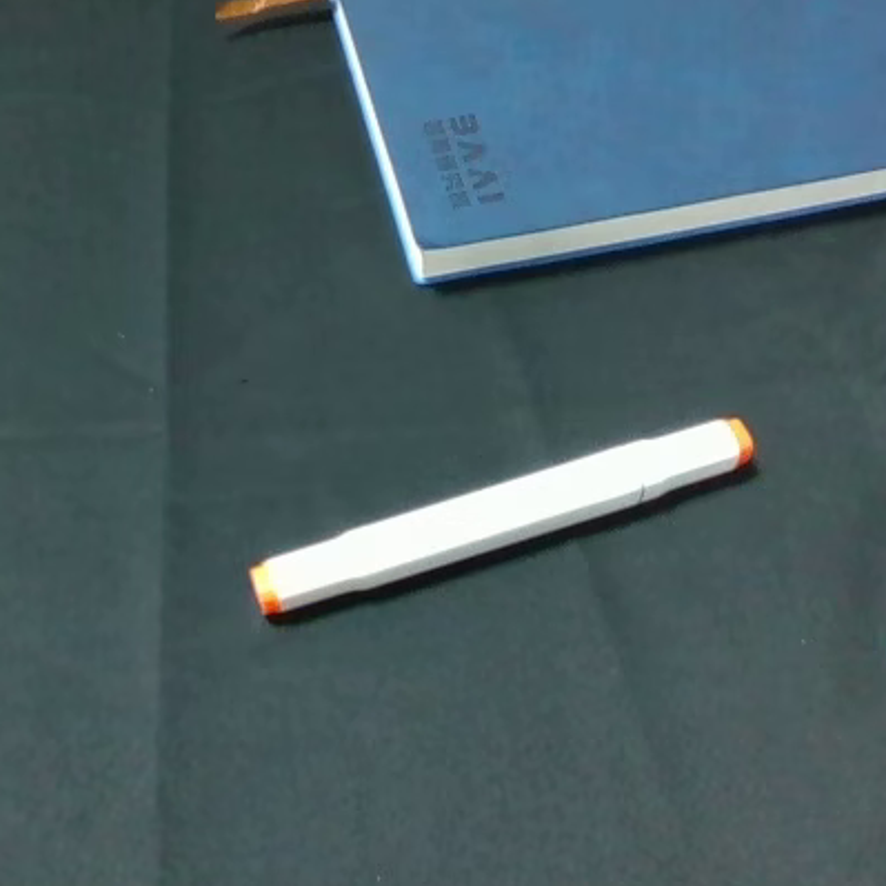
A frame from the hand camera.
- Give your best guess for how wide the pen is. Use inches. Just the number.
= 0.7
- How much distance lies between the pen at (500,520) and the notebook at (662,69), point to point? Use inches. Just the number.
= 7.4
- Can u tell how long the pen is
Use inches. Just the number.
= 6.0
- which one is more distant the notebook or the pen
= notebook
